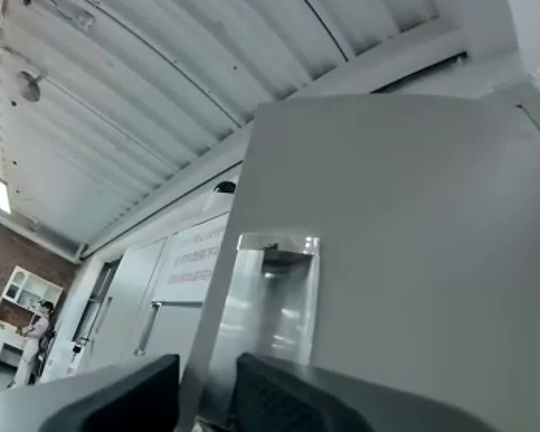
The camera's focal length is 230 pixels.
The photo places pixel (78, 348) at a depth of 42 cm.
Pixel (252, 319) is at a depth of 11 cm.
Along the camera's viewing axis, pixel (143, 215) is 210 cm out.
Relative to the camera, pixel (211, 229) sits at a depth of 37 cm.
